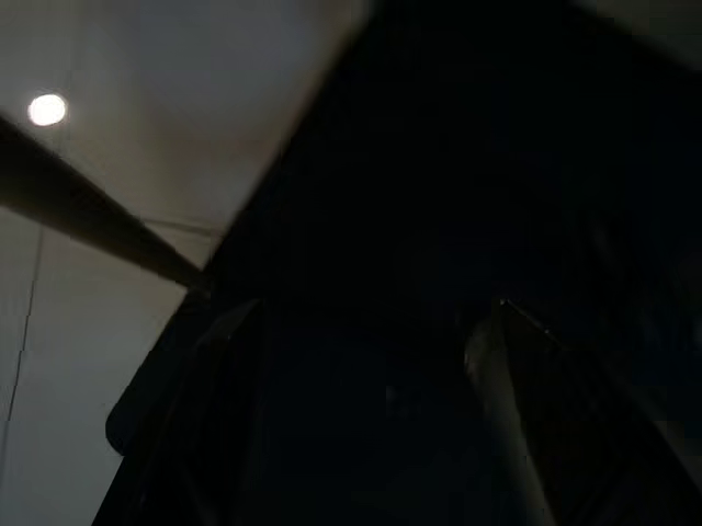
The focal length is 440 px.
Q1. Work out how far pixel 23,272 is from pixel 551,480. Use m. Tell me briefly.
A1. roughly 0.818 meters

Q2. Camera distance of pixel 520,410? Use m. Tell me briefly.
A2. 0.098 meters from the camera.

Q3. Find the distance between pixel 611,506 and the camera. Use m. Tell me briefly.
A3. About 0.068 meters.

